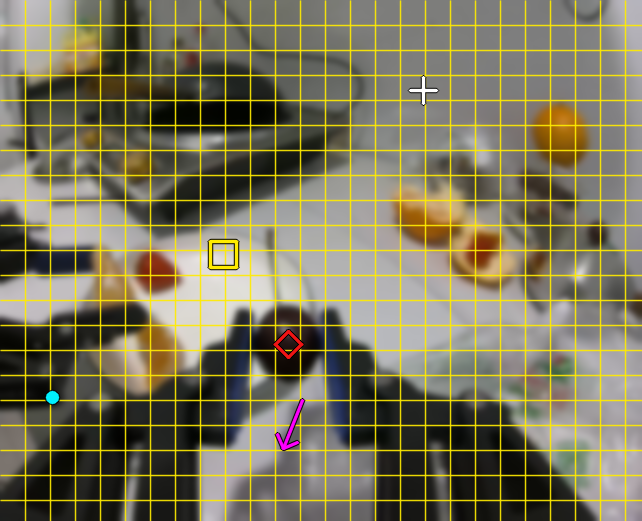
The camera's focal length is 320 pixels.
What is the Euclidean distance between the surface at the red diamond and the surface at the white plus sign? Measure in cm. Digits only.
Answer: 58.3
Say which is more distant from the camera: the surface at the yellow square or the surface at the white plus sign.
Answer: surface at the white plus sign
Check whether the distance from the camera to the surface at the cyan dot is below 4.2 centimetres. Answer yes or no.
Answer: No
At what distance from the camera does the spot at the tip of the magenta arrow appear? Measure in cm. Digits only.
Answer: 17.5
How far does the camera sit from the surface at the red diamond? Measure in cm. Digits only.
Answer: 10.9
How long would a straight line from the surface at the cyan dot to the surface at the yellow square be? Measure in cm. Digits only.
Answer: 22.3
